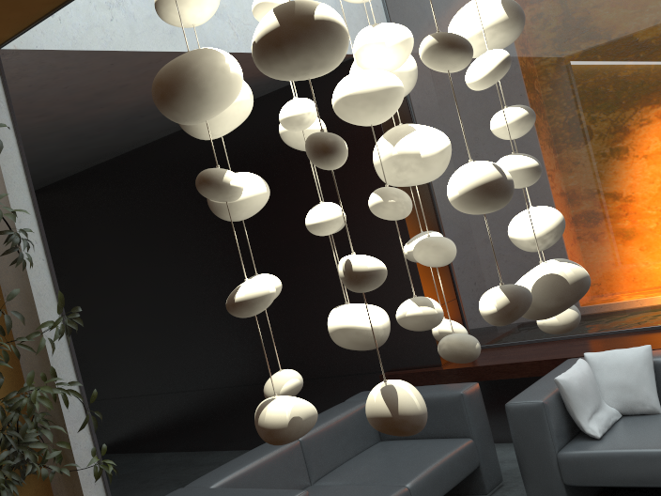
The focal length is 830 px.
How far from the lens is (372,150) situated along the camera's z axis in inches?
249

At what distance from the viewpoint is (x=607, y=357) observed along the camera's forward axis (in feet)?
15.8

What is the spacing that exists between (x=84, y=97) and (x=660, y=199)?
3810 mm

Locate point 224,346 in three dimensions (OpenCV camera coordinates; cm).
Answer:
(-97, 90, 760)

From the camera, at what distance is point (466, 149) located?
639cm

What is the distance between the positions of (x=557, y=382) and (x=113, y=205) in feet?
16.9

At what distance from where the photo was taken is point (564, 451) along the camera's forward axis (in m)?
4.43

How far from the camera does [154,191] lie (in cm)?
782

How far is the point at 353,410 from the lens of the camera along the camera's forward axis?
5314 millimetres

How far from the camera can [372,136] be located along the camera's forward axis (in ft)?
20.6

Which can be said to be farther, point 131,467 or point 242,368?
point 131,467

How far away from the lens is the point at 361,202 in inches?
254

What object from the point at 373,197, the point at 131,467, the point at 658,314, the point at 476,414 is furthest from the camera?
the point at 131,467

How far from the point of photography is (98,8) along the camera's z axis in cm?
432

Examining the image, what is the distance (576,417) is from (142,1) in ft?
10.7

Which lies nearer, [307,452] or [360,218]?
[307,452]

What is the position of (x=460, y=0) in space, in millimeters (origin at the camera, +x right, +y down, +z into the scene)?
(956, -1826, 6214)

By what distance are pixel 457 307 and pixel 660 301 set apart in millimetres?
1495

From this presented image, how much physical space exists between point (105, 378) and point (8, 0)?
6117mm

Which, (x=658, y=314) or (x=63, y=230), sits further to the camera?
(x=63, y=230)

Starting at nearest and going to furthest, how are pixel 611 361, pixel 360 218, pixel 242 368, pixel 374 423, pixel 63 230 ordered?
pixel 374 423, pixel 611 361, pixel 360 218, pixel 242 368, pixel 63 230

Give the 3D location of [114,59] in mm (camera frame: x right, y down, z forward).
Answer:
(-1196, -1042, 4531)

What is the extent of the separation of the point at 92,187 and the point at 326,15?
7.56m
